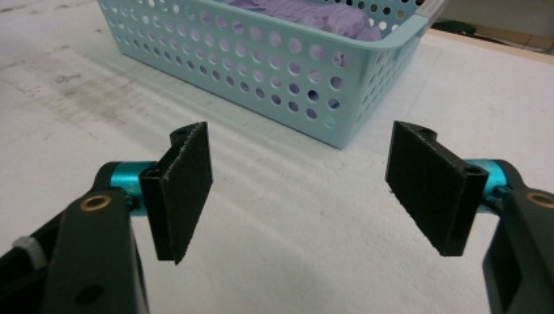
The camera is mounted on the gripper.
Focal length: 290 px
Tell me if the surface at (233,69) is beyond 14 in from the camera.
No
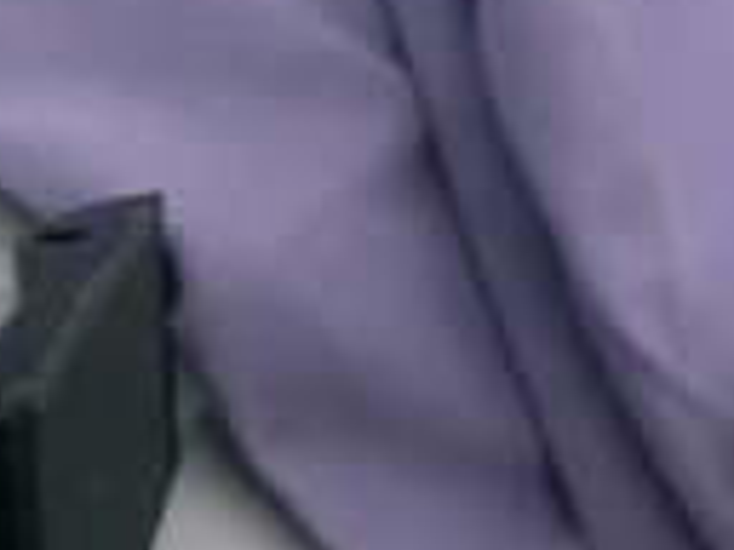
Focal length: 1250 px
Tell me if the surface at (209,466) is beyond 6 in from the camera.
No
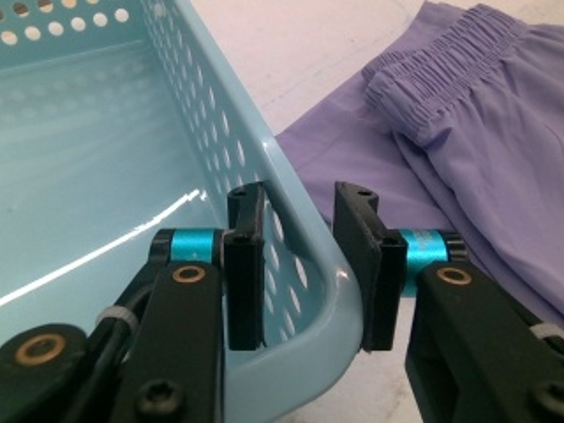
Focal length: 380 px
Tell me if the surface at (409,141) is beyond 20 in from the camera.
No
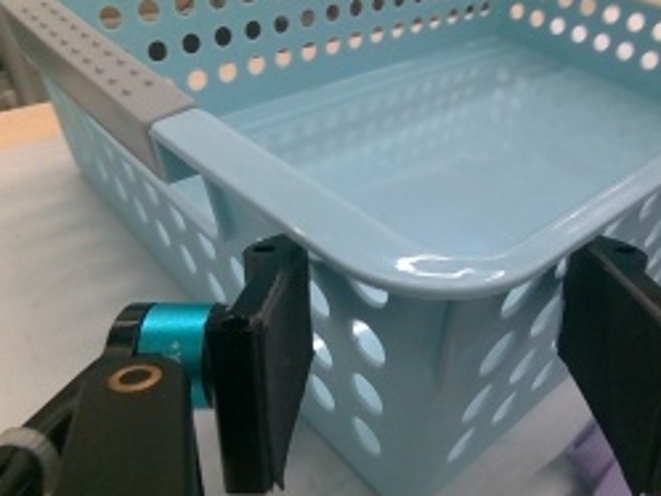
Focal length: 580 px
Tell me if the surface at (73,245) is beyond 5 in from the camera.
Yes
